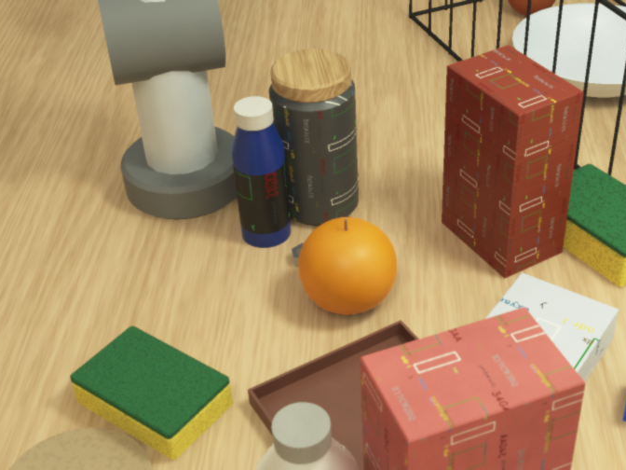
the jar located at (x=317, y=133) depth from viewpoint = 31.3 inches.
the surface at (x=159, y=117) vs the surface at (x=87, y=43) farther = The surface at (x=87, y=43).
the surface at (x=465, y=398)-the surface at (x=534, y=200) closer to camera = The surface at (x=465, y=398).
the sponge located at (x=153, y=391) z-depth = 26.8 inches.
the sponge located at (x=153, y=391) → the jar located at (x=317, y=133) length = 9.7 inches.
the surface at (x=227, y=383) z-depth = 27.1 inches.
the surface at (x=396, y=324) z-depth = 29.1 inches.
depth of the surface at (x=484, y=469) = 19.5 inches.
